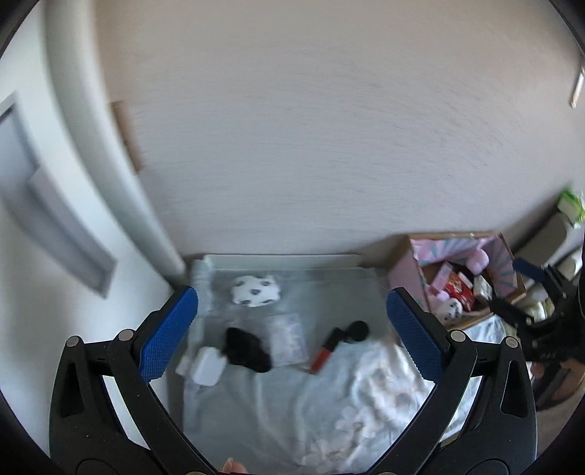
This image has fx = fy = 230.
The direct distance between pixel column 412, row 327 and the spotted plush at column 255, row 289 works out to 32.2 cm.
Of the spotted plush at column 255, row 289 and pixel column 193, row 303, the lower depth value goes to pixel column 193, row 303.
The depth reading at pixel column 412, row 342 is 7.5 cm.
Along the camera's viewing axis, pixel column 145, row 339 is 6.2 cm out.
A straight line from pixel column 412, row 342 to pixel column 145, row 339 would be 10.4 cm long.
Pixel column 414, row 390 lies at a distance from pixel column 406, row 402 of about 2.8 cm.
